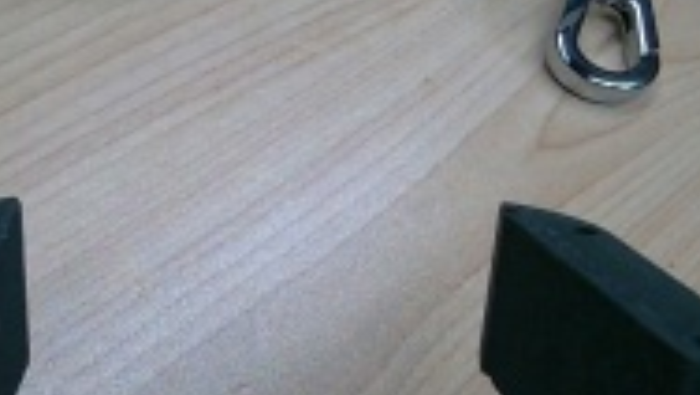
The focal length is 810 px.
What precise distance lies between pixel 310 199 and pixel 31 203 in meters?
0.053

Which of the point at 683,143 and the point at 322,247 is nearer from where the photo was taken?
the point at 322,247

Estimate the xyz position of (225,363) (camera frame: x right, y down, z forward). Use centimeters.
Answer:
(-2.0, 2.7, 13.1)

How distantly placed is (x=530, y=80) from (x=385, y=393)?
8.7cm

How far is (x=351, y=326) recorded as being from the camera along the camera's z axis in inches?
5.53

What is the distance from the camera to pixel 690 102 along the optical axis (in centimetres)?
19.4

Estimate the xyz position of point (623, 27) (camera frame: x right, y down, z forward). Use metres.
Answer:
(0.062, -0.039, 0.205)

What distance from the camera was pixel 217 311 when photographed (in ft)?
0.448

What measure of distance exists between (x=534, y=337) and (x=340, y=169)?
0.075 m

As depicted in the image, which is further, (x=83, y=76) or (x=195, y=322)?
(x=83, y=76)

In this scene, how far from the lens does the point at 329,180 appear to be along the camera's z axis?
0.160 m

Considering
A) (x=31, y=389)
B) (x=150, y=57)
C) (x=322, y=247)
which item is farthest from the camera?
(x=150, y=57)

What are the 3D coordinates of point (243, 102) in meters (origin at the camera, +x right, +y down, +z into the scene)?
(-0.022, -0.020, 0.169)

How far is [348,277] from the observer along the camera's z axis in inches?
5.77

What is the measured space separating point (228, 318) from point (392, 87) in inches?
2.71

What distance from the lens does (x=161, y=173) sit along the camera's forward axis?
6.01 inches

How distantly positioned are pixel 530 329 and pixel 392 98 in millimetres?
91

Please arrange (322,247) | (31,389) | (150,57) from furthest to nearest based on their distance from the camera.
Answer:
(150,57) → (322,247) → (31,389)

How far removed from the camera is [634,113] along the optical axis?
189 mm

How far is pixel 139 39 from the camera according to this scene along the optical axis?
6.88 inches

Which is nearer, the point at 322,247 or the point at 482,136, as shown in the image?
the point at 322,247

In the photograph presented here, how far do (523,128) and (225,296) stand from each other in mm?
76

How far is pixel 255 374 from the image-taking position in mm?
131
